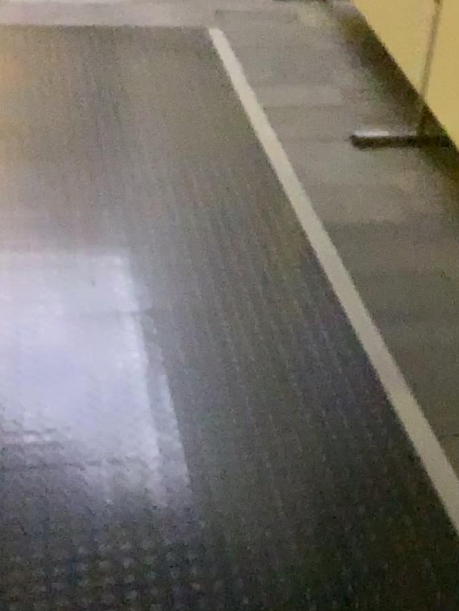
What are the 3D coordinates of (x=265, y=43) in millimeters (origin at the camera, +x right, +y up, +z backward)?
(131, 937, -4016)

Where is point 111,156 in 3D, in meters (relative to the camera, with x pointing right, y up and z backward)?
(-0.32, 0.40, -3.06)

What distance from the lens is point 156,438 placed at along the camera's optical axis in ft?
6.64

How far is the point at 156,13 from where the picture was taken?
4132 millimetres

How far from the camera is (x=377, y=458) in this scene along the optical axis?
199 centimetres

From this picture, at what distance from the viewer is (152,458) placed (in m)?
1.97

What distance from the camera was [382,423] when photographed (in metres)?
2.08

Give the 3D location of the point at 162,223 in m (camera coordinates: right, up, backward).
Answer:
(-0.16, 0.20, -2.74)

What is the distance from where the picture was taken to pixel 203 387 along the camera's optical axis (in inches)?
85.3

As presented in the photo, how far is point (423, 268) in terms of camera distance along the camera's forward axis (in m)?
2.86

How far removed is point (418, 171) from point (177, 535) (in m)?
1.82

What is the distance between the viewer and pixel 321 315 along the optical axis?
2.41m

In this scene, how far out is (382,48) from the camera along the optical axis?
385 centimetres
